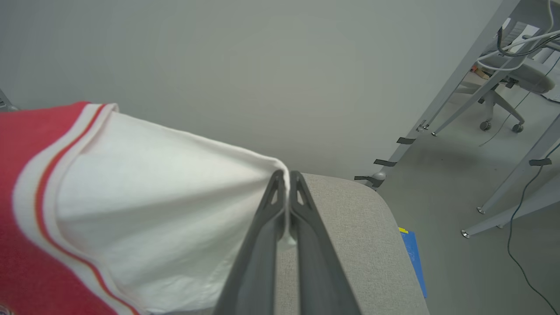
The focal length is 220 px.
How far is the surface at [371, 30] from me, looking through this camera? 40.7cm
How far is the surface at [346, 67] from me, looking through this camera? 46.0cm
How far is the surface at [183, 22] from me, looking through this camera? 42.4cm
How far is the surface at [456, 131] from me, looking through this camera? 153.9cm
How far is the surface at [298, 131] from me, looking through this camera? 59.2cm
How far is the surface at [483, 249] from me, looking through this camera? 86.9cm
